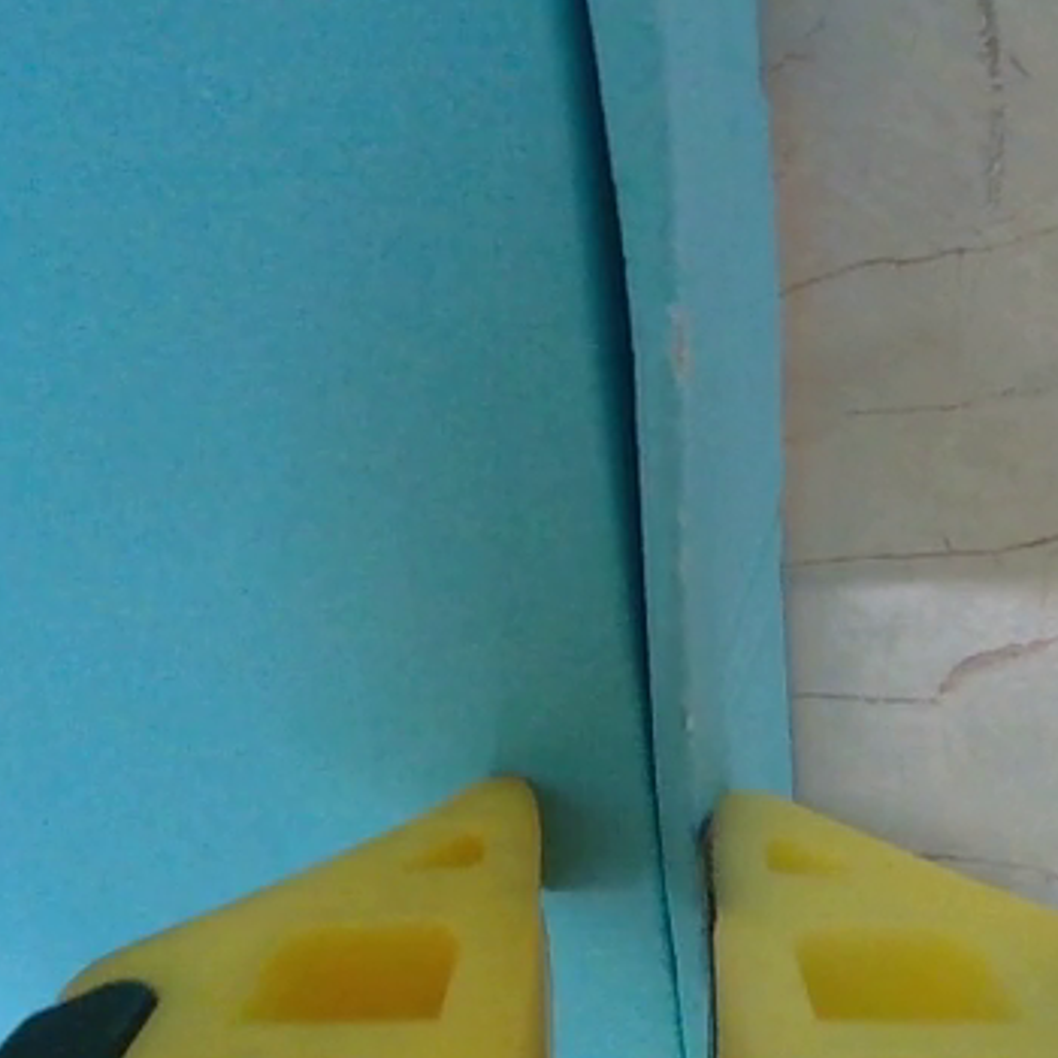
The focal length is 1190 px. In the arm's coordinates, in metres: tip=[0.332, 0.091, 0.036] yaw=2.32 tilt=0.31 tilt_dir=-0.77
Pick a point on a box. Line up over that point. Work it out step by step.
Box: at (110, 282)
Going straight down, the gripper lands at: (627, 853)
Gap right in the picture ≈ -0.037 m
Gap up in the picture ≈ 0.044 m
Picture right, in the arm's axes = (cos(yaw), sin(yaw)) = (cos(2.32), sin(2.32)) = (-0.681, 0.732)
Picture up, in the arm's axes = (-sin(yaw), cos(yaw)) = (-0.732, -0.681)
Move = gap right · picture right + gap up · picture up = -0.037 · (-0.681, 0.732) + 0.044 · (-0.732, -0.681) = (-0.007, -0.057) m
New position = tip + move = (0.332, 0.091) + (-0.007, -0.057) = (0.325, 0.034) m
Distance to move = √((-0.007)² + (-0.057)²) = 0.057 m
Already lined up (within 0.02 m)? 0.057 ≥ 0.02, so no
